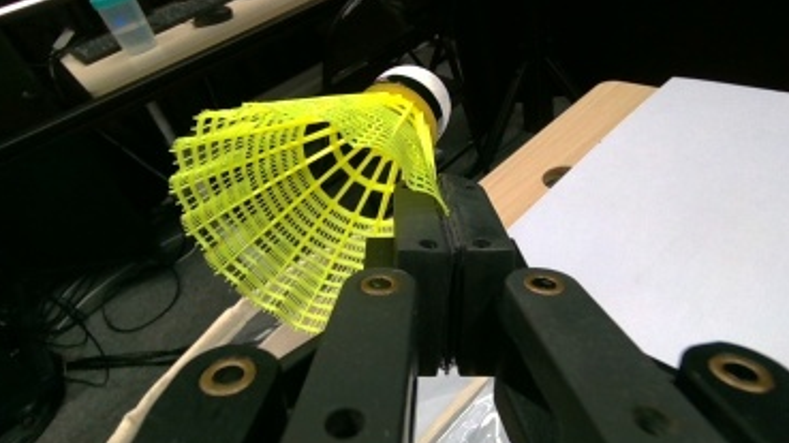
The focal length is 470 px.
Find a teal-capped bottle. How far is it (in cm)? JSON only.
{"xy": [122, 13], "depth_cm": 103.6}
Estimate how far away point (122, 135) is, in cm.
154.7
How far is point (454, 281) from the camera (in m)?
0.088
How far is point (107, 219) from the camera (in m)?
1.402
